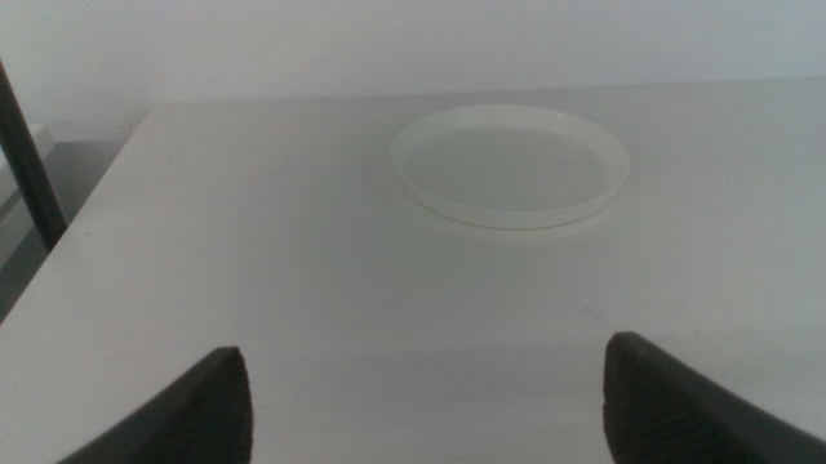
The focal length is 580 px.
- I need to know whether the dark pole is less than 30 cm from the hand's fingertips.
- No.
